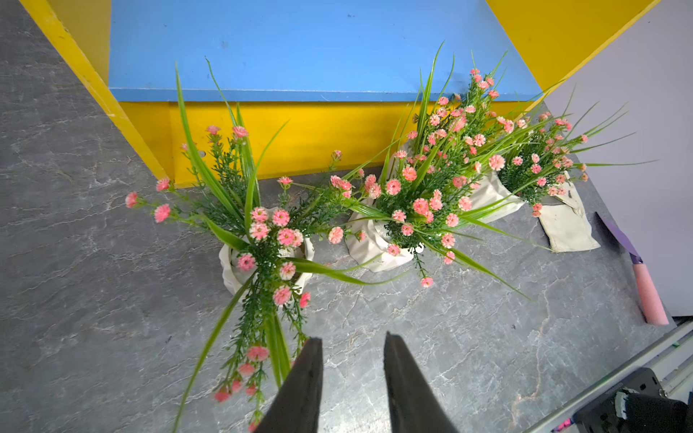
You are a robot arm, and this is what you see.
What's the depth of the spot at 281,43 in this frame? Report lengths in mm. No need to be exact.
235 mm
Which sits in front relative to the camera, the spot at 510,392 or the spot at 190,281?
the spot at 190,281
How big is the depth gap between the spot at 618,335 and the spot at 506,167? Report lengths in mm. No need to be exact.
99 mm
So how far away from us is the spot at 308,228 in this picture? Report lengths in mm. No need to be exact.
185 mm
